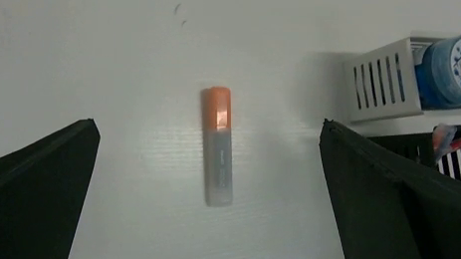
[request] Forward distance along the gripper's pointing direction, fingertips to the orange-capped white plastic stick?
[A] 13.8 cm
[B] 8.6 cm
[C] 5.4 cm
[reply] A
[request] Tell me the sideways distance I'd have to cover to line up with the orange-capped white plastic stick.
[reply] 0.3 cm right
